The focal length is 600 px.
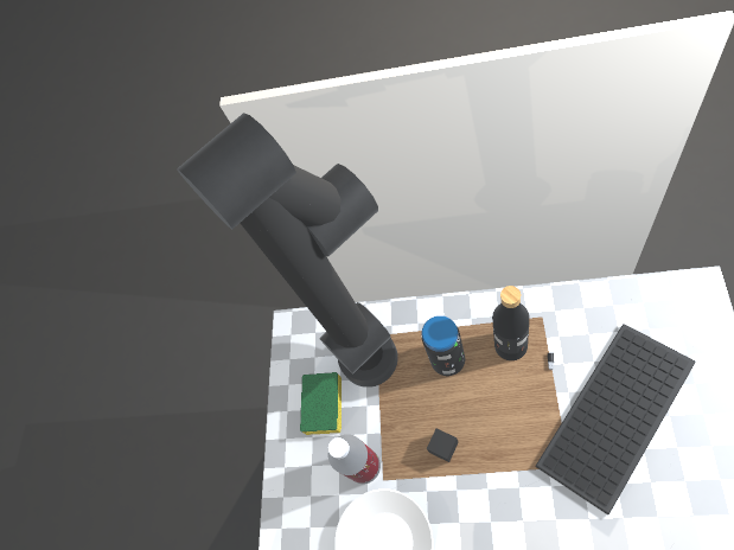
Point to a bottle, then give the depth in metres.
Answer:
[353,459], 0.932 metres

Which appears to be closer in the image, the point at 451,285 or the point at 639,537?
the point at 639,537

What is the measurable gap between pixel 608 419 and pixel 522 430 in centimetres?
14.4

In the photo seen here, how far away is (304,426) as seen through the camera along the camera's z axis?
3.577 ft

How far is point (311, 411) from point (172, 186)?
161.2 centimetres

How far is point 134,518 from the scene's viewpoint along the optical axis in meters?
1.857

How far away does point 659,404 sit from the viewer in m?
0.991

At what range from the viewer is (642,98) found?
1108mm

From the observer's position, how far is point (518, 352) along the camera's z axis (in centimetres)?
105.8

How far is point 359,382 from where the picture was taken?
110.5cm

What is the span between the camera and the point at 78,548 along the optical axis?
1854 millimetres

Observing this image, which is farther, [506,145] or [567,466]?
[506,145]

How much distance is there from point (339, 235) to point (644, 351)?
60.5cm

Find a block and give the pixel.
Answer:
[442,445]

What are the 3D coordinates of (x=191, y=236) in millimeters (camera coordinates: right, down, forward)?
(-671, -147, 2294)

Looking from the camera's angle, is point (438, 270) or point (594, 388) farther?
point (438, 270)

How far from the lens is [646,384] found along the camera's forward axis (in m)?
1.012

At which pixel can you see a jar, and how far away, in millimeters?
(444, 345), 976 millimeters

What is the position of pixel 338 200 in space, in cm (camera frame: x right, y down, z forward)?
(-3.6, -9.4, 76.0)

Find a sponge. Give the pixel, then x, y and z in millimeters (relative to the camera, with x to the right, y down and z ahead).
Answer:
(320, 403), at (-85, 237, 1102)

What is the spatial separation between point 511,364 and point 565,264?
71.0cm
